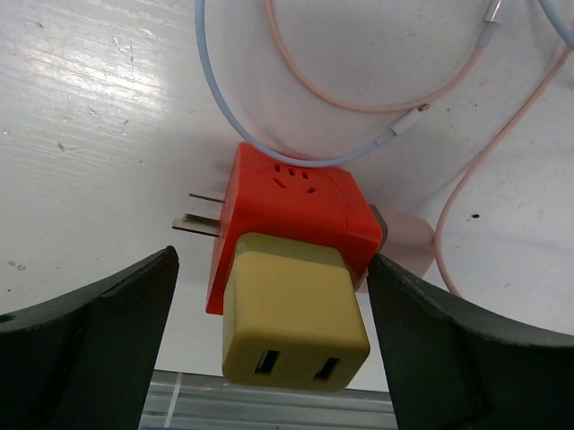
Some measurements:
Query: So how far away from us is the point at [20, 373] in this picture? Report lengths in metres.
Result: Approximately 0.063 metres
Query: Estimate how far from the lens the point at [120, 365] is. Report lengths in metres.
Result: Approximately 0.100 metres
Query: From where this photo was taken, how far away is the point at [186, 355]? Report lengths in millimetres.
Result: Approximately 254 millimetres
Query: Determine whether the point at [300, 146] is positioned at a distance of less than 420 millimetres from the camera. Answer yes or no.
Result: Yes
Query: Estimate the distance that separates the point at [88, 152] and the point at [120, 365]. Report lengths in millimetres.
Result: Approximately 109 millimetres
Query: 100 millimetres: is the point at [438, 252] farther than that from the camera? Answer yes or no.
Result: Yes
